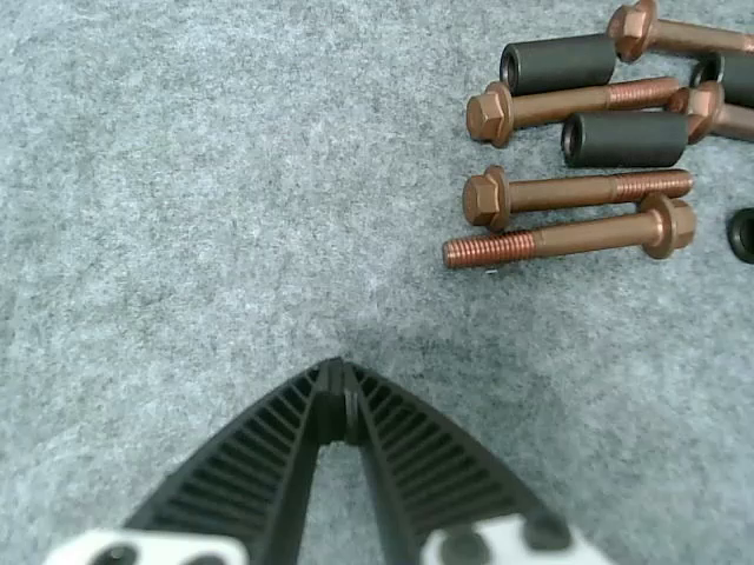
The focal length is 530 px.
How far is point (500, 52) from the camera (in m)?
0.196
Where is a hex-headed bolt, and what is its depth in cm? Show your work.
Pixel: (702, 102)
Endpoints: (709, 81), (711, 133)
Apparent size = sqrt((711 - 709)^2 + (133 - 81)^2) = 52 px
Real size: about 1.6 cm
Distance = focal length * real size / apparent size = 530 * 1.6 / 52 = 16.3 cm
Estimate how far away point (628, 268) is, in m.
0.171
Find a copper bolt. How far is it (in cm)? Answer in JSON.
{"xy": [663, 226], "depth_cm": 16.1}
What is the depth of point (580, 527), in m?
0.147
